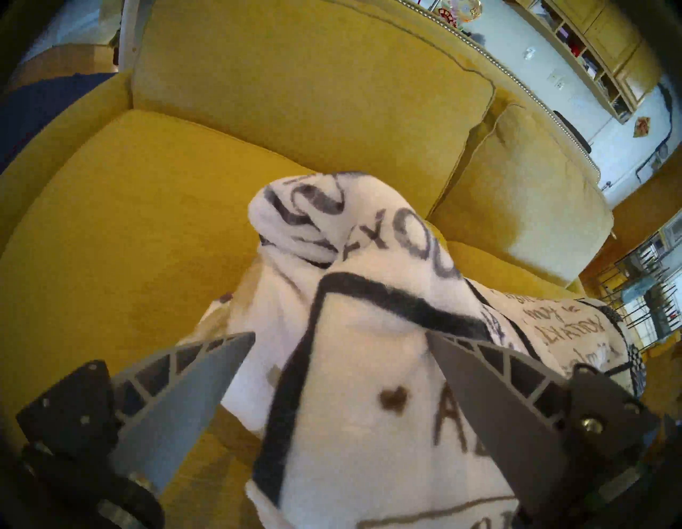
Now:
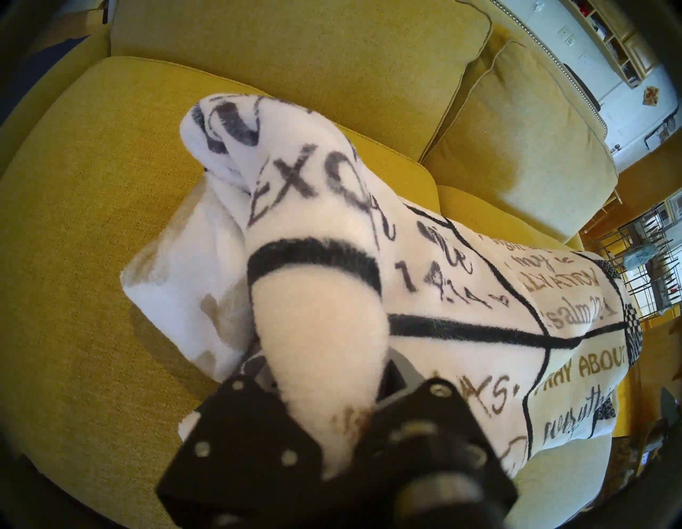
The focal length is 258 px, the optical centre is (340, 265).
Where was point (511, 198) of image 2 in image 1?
[515, 249]
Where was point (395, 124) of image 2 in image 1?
[407, 187]
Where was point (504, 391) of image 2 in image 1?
hidden
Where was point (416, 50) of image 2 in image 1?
[427, 120]
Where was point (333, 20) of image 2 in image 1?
[354, 93]
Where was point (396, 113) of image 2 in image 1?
[408, 178]
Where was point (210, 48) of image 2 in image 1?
[239, 114]
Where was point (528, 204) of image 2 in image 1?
[531, 254]
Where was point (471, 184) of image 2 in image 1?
[477, 238]
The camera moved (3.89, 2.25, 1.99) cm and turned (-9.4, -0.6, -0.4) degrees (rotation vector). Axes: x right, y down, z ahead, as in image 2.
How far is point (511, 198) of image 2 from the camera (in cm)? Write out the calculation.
Match in image 1: (515, 249)
Lens distortion: too large to triangulate
Estimated depth ≈ 56.0 cm
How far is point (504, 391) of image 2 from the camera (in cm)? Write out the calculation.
Match in image 1: hidden, so can't triangulate
Estimated depth ≈ 17.4 cm
